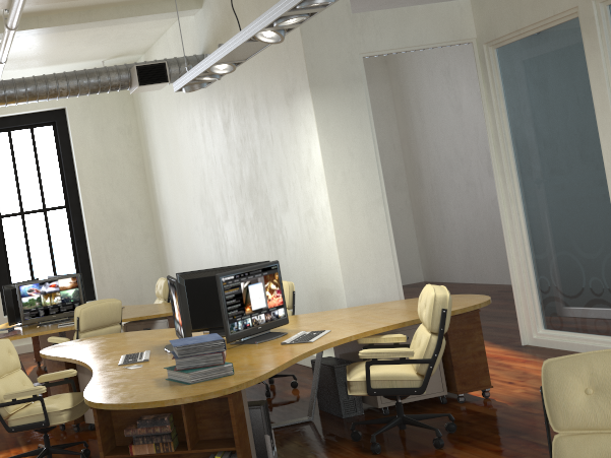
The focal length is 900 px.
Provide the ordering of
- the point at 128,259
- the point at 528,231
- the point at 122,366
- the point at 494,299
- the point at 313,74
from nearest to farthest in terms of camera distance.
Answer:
the point at 122,366 → the point at 313,74 → the point at 528,231 → the point at 494,299 → the point at 128,259

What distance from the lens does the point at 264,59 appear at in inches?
380

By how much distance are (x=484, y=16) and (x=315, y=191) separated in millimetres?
2296

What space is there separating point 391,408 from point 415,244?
967cm

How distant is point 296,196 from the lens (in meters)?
9.47

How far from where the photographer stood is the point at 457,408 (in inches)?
285

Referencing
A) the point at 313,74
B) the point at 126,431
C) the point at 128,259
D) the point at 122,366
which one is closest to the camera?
the point at 126,431

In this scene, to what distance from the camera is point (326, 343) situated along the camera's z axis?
248 inches

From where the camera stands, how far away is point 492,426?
261 inches

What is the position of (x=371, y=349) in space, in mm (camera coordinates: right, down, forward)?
(406, 784, 6140)

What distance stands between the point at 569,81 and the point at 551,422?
5.55 metres

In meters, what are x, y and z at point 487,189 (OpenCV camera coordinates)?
(2.67, -0.61, 14.89)

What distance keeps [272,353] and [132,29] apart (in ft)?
24.0

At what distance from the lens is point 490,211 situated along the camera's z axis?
48.9 feet

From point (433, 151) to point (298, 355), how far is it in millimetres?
10540

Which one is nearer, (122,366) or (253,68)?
(122,366)

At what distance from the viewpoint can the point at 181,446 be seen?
17.7 feet

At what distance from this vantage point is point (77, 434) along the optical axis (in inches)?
305

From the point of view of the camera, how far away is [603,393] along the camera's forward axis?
137 inches

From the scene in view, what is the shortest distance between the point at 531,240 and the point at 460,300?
192 centimetres

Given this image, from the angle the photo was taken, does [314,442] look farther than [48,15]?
No

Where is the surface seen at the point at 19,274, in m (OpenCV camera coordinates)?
(-7.01, 1.16, 21.66)

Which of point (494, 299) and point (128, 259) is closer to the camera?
point (494, 299)
